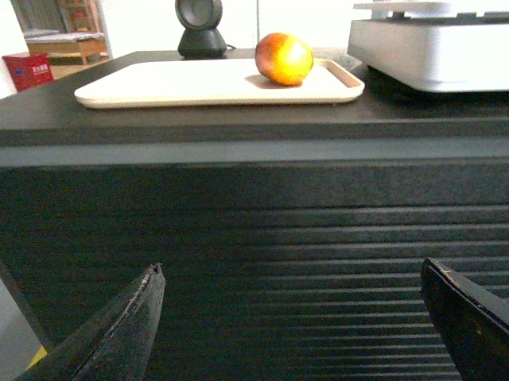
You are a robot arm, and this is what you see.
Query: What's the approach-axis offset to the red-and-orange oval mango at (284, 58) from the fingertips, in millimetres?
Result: Approximately 316 millimetres.
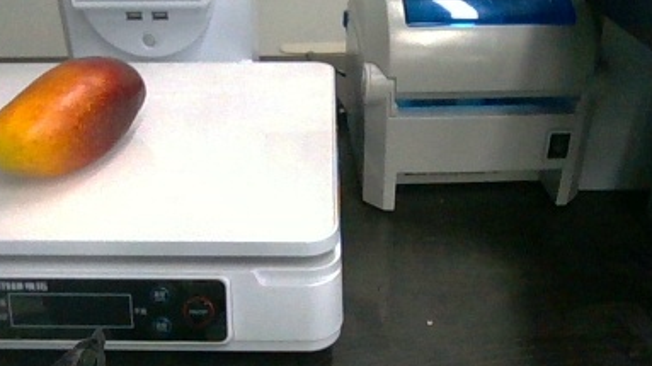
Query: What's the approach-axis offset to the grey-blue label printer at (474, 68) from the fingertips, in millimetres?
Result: Approximately 408 millimetres.
